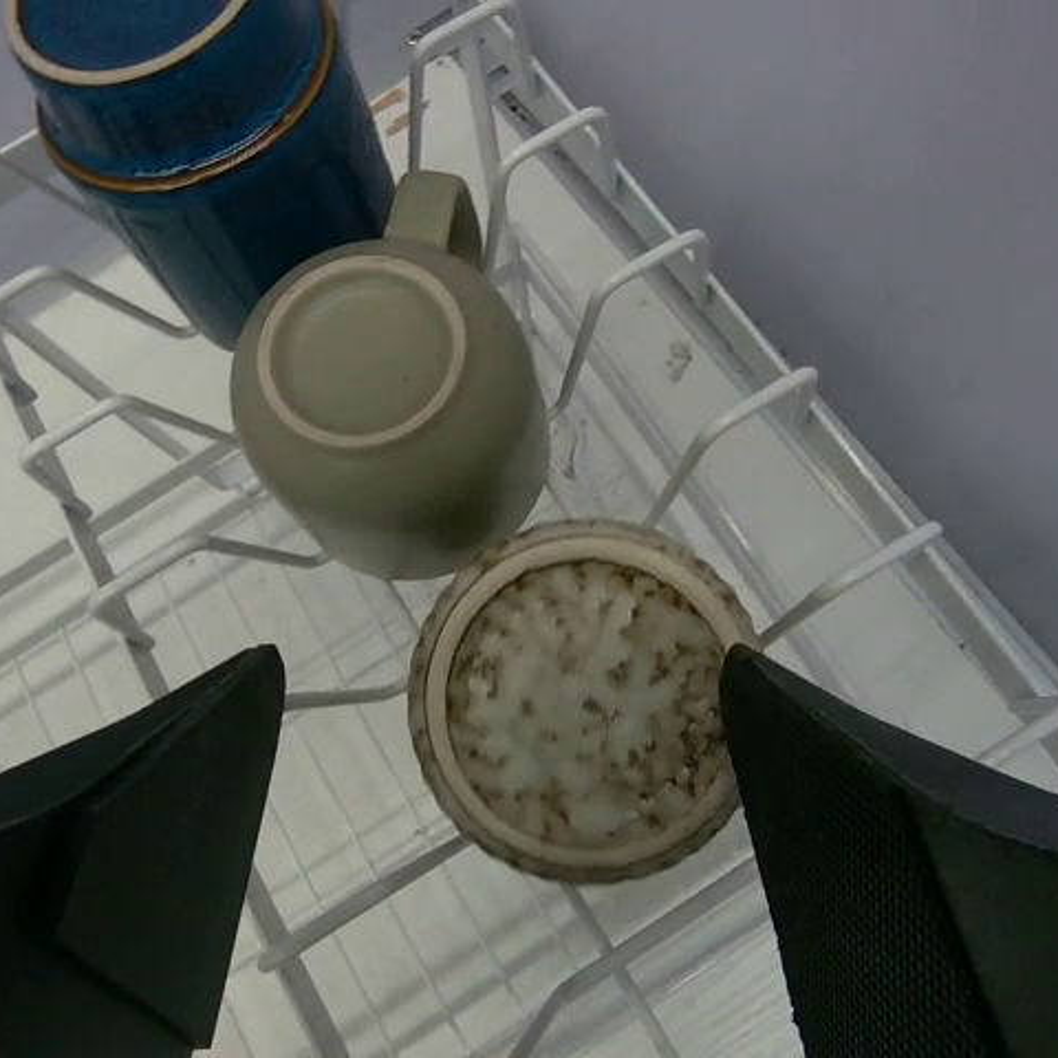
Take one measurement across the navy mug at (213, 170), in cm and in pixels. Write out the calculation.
Physical span ≈ 6.1 cm
Opposite edges: (95, 210), (371, 118)
Apparent span = sqrt((371 - 95)^2 + (210 - 118)^2) = 291 px
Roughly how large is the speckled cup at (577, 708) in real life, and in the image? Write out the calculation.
Physical span ≈ 6.0 cm
Opposite edges: (558, 881), (599, 521)
Apparent span = sqrt((599 - 558)^2 + (881 - 521)^2) = 362 px
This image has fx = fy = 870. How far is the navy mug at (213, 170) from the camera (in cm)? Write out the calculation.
Depth = focal length * physical span / apparent span = 870 * 6.1 / 291 = 18.2 cm
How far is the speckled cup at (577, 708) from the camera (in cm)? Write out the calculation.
Depth = focal length * physical span / apparent span = 870 * 6.0 / 362 = 14.4 cm
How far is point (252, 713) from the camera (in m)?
0.129
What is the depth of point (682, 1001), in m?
0.377
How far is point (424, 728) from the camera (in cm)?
14.7
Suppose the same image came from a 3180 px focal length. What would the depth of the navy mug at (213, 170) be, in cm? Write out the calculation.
Depth = focal length * physical span / apparent span = 3180 * 6.1 / 291 = 66.7 cm
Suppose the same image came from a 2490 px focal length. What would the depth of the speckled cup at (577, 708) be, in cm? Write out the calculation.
Depth = focal length * physical span / apparent span = 2490 * 6.0 / 362 = 41.3 cm
